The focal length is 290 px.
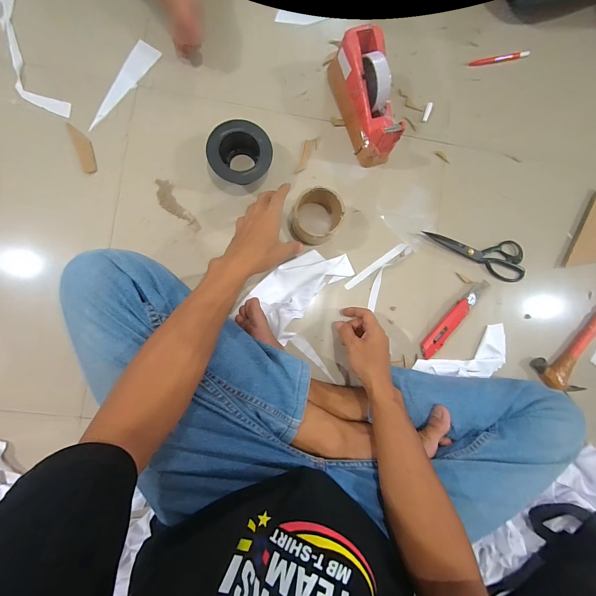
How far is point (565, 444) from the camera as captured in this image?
1.414ft

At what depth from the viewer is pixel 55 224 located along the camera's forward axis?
508 millimetres

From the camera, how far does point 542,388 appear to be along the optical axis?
1.549 feet

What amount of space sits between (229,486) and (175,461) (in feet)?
0.250

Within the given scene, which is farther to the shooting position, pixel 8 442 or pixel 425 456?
pixel 8 442

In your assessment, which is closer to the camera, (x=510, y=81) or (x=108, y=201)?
(x=108, y=201)

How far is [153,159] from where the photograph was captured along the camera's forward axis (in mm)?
527

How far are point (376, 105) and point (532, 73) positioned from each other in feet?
1.415

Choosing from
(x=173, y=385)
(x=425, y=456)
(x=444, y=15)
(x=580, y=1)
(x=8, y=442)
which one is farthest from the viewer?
(x=580, y=1)

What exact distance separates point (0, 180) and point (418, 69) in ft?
2.653

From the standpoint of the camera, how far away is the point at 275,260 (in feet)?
1.382

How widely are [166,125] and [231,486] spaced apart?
1.970ft

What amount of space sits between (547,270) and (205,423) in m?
0.714

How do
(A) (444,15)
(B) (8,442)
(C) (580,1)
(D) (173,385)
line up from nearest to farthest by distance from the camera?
1. (D) (173,385)
2. (B) (8,442)
3. (A) (444,15)
4. (C) (580,1)

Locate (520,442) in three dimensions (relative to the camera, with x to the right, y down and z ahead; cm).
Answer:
(32.8, 21.2, 42.4)

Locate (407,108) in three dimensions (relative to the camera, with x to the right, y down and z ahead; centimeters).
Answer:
(22.3, -38.5, 58.3)

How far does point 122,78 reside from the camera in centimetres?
52.8

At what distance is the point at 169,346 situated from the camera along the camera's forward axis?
1.088ft

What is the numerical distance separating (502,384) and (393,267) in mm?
267

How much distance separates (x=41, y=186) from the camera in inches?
20.04

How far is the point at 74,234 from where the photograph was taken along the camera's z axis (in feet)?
1.672

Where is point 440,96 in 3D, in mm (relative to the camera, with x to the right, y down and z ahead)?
(292, -414, 592)

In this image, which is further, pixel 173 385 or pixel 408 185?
pixel 408 185
